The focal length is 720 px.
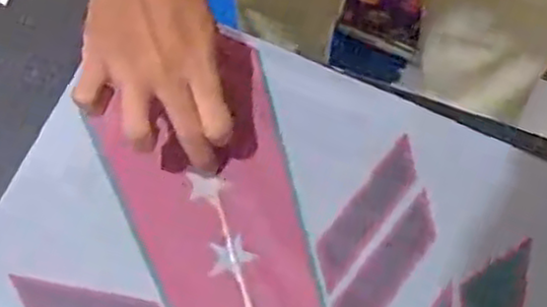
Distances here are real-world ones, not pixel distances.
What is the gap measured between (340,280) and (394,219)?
57mm

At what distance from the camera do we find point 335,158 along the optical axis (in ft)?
1.732

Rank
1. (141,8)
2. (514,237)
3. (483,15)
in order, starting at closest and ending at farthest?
(141,8), (514,237), (483,15)

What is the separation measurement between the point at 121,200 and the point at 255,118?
0.377 ft

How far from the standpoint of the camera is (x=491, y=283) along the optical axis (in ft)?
1.616

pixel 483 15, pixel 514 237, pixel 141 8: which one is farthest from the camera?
pixel 483 15

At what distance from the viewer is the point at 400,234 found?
1.655 ft

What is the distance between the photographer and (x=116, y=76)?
45.5 centimetres

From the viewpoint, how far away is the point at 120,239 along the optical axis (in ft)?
1.699

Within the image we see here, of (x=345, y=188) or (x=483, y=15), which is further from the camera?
(x=483, y=15)

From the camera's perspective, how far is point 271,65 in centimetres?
54.2

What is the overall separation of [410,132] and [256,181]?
116 millimetres

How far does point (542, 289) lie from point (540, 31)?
24.3cm

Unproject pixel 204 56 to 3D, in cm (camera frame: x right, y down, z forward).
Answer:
(-4.5, -6.3, 46.3)

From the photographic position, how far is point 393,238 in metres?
0.504

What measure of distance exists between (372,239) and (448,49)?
28.8 centimetres

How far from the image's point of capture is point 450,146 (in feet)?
1.709

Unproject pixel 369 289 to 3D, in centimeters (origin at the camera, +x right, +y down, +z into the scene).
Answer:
(6.2, 8.8, 49.2)

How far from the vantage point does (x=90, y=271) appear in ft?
1.664

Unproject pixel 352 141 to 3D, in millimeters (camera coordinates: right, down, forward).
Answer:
(57, -10, 531)

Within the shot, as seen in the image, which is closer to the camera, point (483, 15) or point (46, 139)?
point (46, 139)

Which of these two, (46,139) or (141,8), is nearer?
(141,8)

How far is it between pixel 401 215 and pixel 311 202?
0.062 meters
